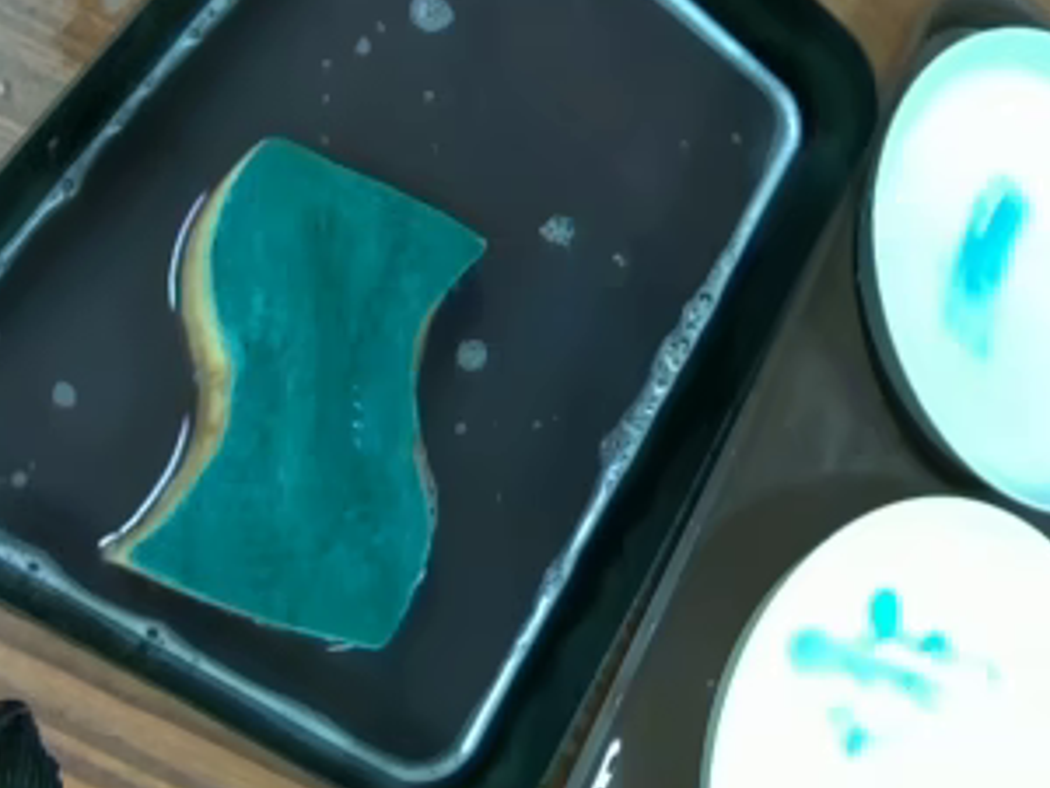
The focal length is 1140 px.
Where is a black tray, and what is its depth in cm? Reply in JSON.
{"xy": [635, 89], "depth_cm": 36.1}
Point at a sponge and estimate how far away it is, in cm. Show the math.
Location: (285, 530)
Opposite edges: (252, 618), (363, 176)
Span in pixels = sqrt((363 - 252)**2 + (618 - 176)**2) = 456 px
True span ~ 11.2 cm
Depth = focal length * true span / span in pixels = 1140 * 11.2 / 456 = 28.0 cm
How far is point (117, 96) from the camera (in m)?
0.282
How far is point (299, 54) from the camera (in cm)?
31.2
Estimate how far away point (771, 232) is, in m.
0.374
